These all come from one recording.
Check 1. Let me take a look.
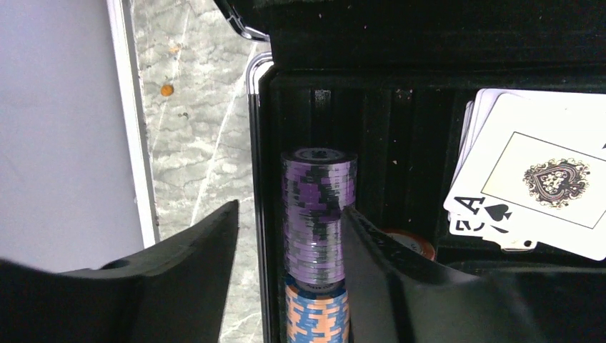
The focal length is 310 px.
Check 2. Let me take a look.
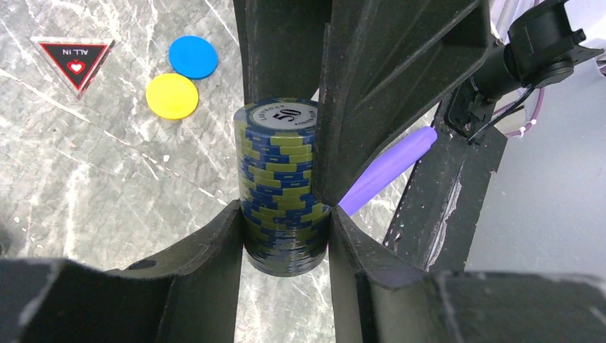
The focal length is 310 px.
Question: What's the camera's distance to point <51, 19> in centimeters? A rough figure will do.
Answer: ~30 cm.

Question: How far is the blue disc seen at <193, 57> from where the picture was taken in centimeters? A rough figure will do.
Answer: ~33 cm.

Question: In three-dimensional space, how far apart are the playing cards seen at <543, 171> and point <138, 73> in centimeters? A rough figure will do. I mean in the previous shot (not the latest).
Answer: ~24 cm.

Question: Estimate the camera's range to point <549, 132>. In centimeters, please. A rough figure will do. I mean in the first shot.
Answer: ~14 cm.

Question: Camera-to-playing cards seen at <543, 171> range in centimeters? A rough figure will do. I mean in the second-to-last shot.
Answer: ~15 cm.

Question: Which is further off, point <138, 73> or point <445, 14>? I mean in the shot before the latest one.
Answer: Point <138, 73>.

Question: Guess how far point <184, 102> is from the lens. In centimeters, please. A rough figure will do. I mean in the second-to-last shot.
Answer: ~19 cm.

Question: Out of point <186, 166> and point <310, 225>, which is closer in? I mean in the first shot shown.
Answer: Point <310, 225>.

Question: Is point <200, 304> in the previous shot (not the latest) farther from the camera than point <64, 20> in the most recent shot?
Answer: No.

